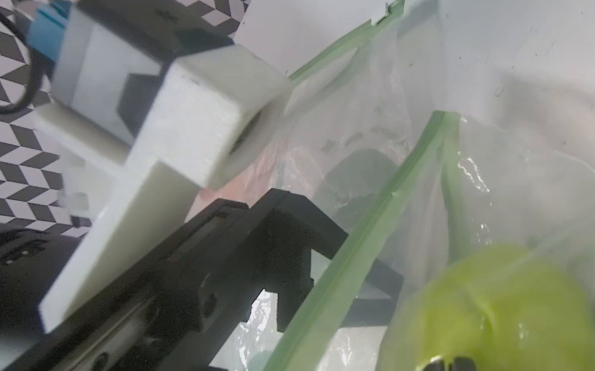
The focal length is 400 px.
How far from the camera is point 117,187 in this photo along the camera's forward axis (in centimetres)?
12.5

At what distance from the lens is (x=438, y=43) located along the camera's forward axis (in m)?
0.205

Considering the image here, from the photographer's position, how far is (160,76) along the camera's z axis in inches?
4.32

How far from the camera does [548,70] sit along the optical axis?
146 mm

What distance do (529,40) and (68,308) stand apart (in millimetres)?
190

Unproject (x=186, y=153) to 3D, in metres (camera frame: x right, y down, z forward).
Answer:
(-0.027, -0.008, 0.116)

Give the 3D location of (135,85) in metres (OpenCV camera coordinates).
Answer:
(-0.038, -0.024, 0.113)

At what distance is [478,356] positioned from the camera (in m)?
0.103

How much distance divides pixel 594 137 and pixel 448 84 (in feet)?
0.265

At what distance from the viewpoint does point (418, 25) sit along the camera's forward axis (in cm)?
22.1

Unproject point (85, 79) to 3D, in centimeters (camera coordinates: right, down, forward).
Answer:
(-5.0, -2.6, 11.8)

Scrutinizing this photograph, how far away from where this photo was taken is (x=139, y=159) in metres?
0.120

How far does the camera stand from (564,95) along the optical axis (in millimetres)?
138

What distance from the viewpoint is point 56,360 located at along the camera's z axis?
0.128 meters

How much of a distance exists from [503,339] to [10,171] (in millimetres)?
662
